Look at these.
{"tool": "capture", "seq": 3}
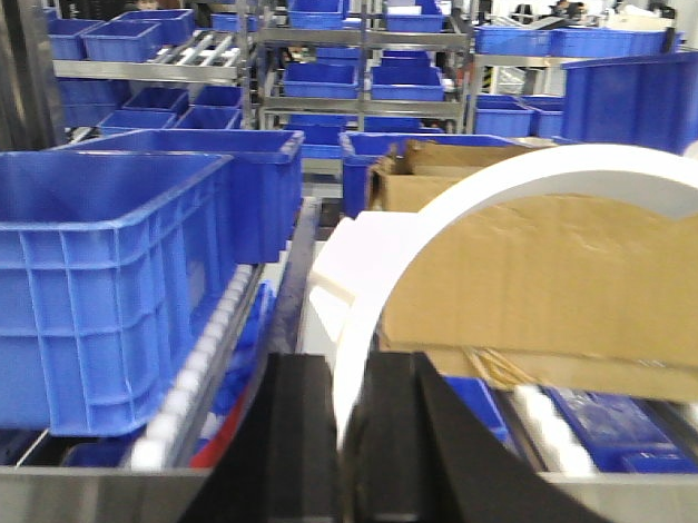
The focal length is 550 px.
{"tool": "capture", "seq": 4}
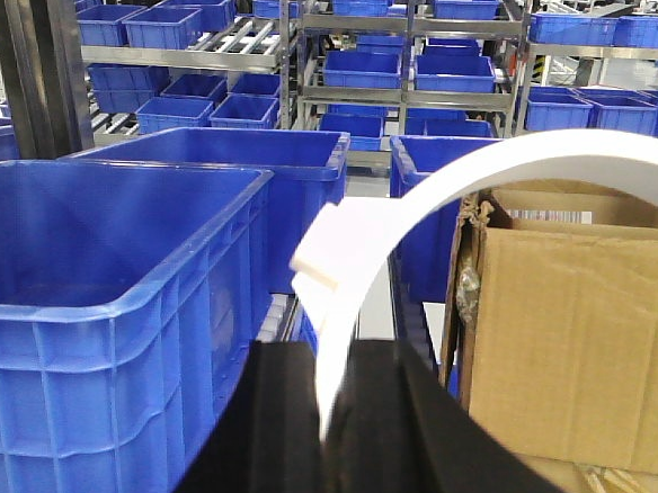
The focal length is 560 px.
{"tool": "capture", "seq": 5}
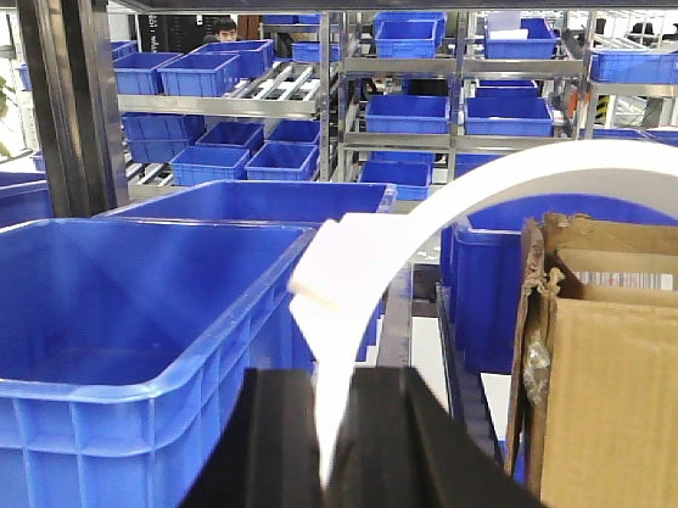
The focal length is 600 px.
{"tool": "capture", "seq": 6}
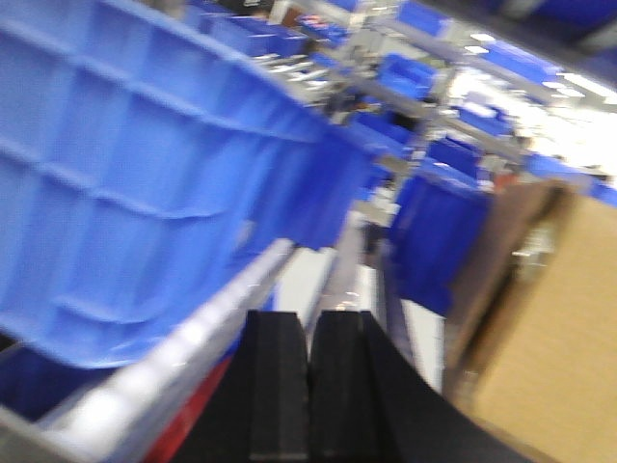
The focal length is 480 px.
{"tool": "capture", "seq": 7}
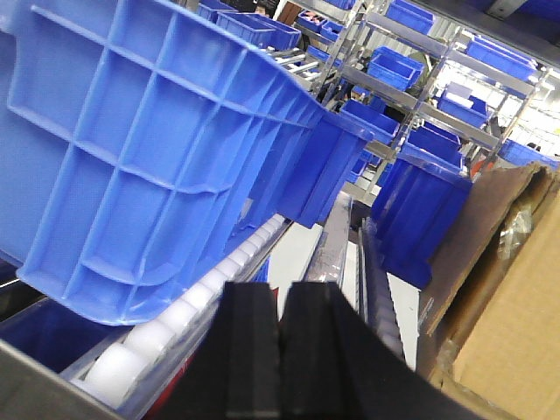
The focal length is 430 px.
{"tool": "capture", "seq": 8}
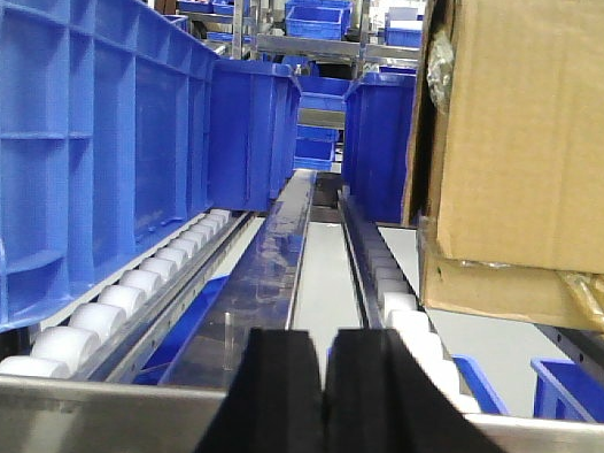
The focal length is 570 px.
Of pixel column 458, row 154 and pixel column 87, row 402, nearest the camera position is pixel column 87, row 402.
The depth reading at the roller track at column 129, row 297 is 32.5 cm.
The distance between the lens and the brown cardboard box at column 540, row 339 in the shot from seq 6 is 28.7 cm.
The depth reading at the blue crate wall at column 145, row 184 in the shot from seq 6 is 20.5 cm.
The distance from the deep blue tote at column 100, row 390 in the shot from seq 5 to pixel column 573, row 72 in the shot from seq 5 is 246.6 cm.
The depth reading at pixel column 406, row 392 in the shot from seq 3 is 10.0 cm.
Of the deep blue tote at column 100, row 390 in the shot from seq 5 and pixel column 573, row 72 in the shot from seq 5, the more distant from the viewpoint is pixel column 573, row 72 in the shot from seq 5.
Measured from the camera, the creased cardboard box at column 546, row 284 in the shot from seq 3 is 46.8 cm away.
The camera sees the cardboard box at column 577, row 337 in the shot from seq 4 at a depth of 34.6 cm.
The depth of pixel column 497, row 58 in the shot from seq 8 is 30.2 cm.
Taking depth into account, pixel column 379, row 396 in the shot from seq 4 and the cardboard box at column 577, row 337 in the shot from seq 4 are 29.1 cm apart.
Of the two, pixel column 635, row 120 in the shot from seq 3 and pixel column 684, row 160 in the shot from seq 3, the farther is pixel column 635, row 120 in the shot from seq 3.
